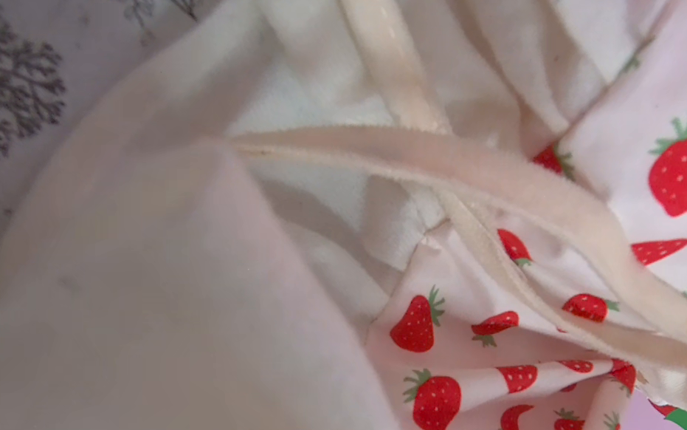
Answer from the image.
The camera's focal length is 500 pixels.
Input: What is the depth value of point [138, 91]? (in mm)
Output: 103
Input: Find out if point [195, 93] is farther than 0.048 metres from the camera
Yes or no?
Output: Yes.
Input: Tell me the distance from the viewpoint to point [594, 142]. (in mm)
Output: 103
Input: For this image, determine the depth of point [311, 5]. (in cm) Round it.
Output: 11
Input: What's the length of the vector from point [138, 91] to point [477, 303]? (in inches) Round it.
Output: 4
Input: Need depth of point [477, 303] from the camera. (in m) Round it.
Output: 0.15
